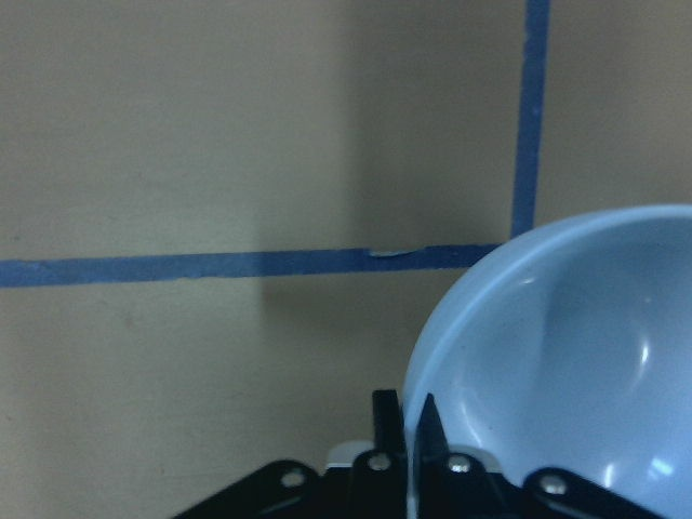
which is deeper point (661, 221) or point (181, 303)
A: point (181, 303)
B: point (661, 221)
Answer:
A
